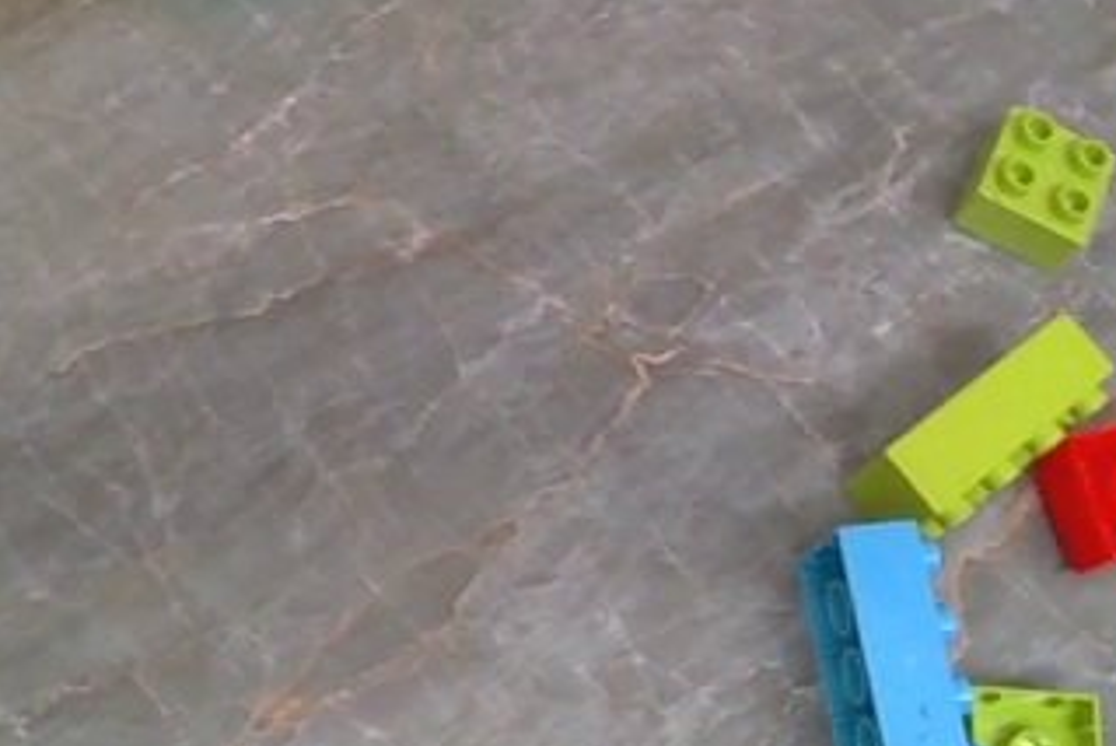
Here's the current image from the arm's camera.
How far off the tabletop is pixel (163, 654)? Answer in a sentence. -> It's 0 mm up.
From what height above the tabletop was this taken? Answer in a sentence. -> The camera is at 325 mm.
